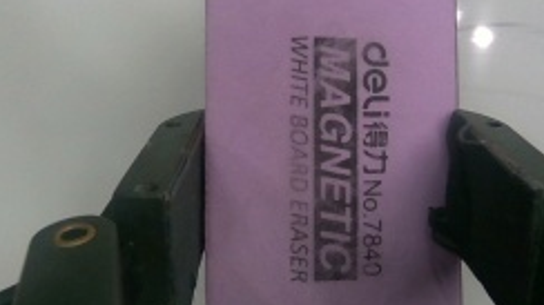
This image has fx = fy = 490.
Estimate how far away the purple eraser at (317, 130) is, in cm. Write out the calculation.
Actual span ≈ 4.3 cm
Endpoints: (208, 130), (444, 130)
Apparent span = 444 - 208 = 236 px
Depth = focal length * actual span / apparent span = 490 * 4.3 / 236 = 8.9 cm
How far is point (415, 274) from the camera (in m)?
0.089
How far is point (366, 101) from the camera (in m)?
0.088
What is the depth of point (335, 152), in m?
0.088
